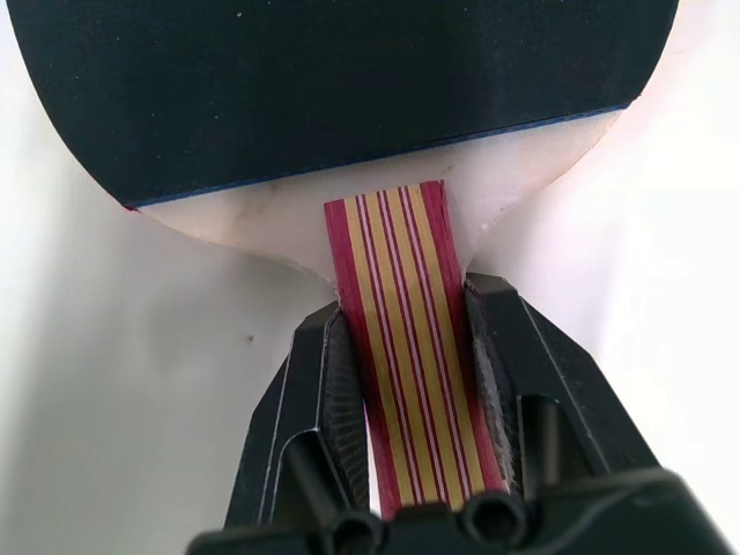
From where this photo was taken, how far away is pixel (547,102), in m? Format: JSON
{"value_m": 0.092}
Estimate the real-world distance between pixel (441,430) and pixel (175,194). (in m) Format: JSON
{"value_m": 0.071}
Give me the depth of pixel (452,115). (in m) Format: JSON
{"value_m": 0.092}
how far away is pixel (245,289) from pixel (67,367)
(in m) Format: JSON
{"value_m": 0.050}
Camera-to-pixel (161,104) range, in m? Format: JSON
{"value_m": 0.090}
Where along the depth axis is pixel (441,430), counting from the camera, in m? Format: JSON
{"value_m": 0.086}
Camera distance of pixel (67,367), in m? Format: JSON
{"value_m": 0.114}
